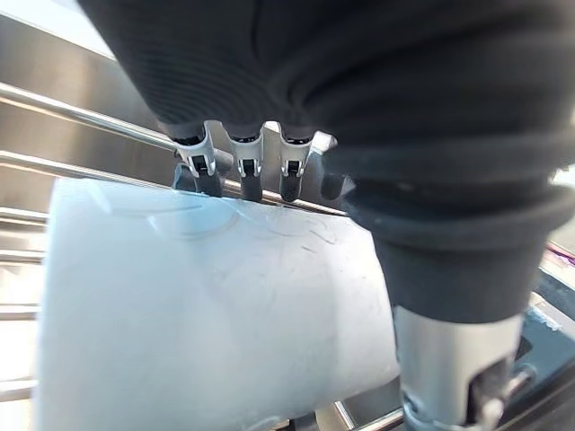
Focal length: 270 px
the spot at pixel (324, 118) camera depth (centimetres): 6.5
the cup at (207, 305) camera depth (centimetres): 7.3
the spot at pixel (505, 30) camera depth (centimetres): 4.4
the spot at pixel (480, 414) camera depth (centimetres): 7.1
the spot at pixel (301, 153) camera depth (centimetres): 13.6
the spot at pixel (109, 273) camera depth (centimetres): 6.6
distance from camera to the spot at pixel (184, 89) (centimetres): 7.3
